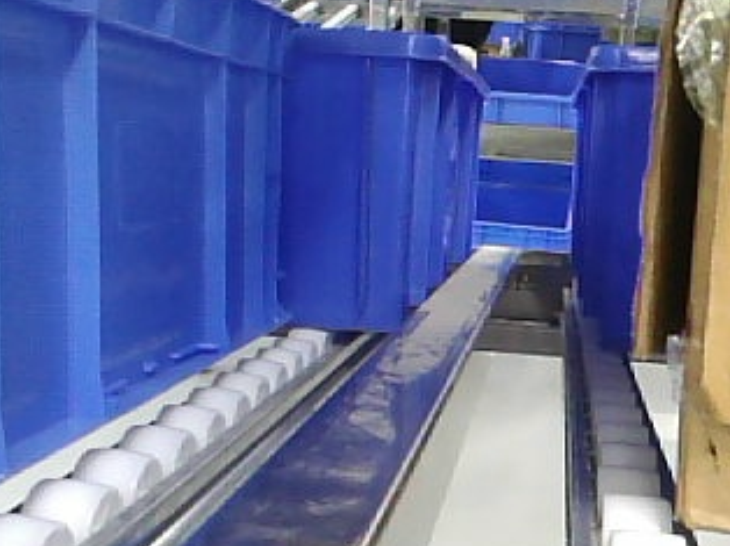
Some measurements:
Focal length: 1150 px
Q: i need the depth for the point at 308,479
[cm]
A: 33.2
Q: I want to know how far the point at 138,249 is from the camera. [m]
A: 0.448
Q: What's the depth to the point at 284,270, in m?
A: 0.663
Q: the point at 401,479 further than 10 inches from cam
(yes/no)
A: Yes.
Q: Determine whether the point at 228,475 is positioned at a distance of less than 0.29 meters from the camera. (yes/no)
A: No.
